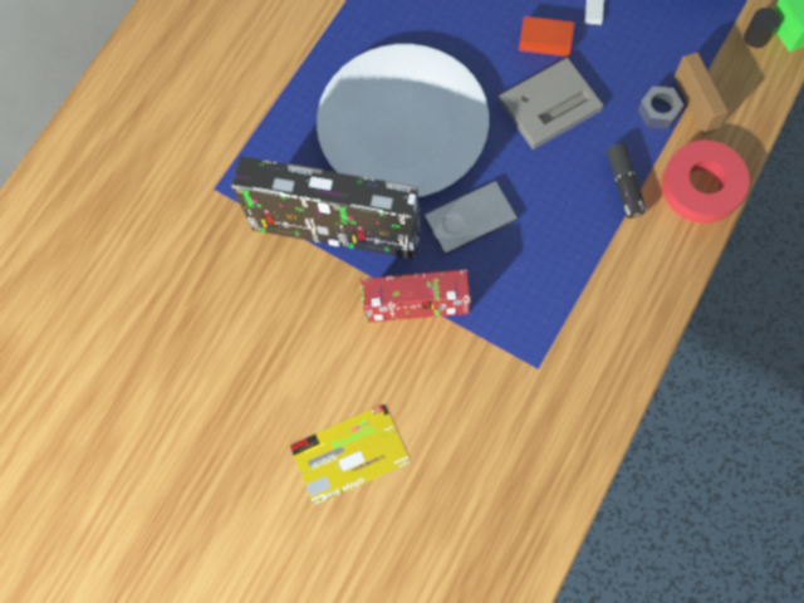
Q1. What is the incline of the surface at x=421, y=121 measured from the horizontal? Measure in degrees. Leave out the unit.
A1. 0

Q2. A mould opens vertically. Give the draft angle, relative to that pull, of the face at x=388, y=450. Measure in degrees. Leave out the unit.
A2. 90

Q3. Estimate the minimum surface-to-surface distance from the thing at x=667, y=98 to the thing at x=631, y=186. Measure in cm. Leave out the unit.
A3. 3

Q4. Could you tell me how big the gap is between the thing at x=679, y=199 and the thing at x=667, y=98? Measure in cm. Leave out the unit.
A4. 3

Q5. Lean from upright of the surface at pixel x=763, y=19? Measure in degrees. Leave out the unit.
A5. 89

